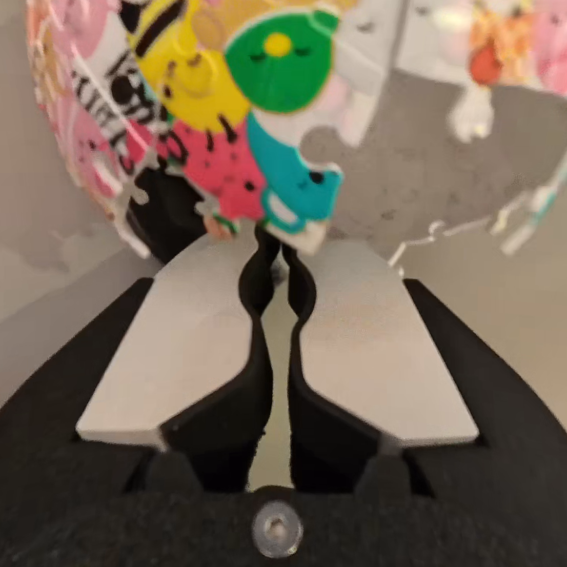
The point at (490, 402) sits 7.1 centimetres from the camera.
The real-world distance between the point at (507, 213) and the point at (126, 396) is approximately 7.2 centimetres.
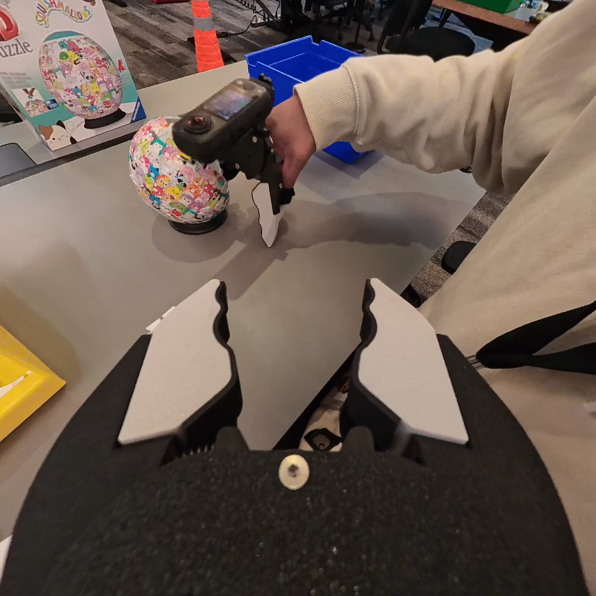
The point at (203, 442) sits 6.7 centimetres from the camera.
The real-world distance between the point at (203, 442) and the point at (92, 205) is approximately 48.1 centimetres.
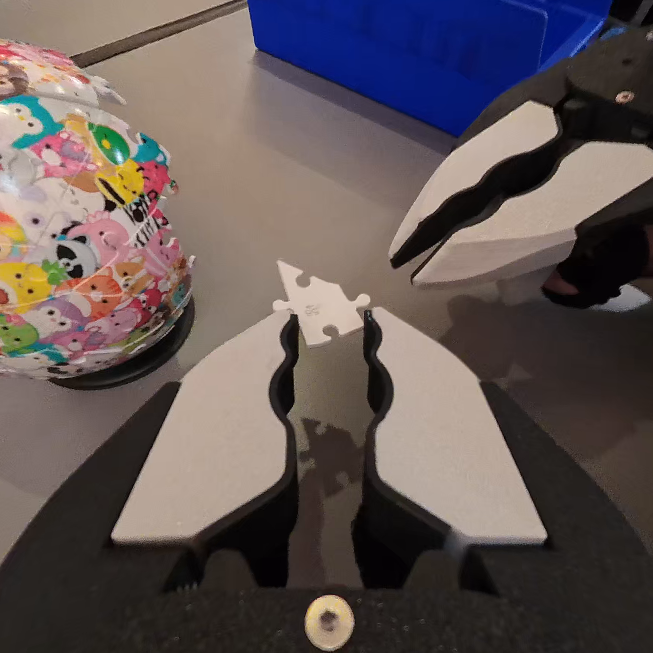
The point at (48, 609) sits 5.3 centimetres from the camera.
The real-world distance between the point at (227, 601) and the point at (48, 609) is approximately 2.5 centimetres.
